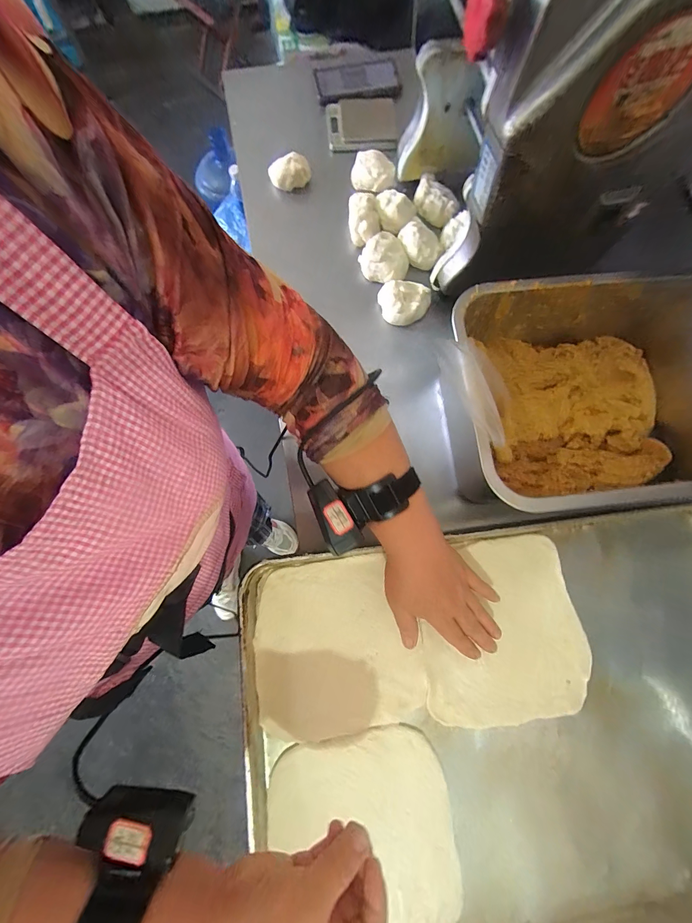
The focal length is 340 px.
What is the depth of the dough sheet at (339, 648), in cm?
39.1
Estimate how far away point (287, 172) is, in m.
0.578
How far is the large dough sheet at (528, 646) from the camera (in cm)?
39.7
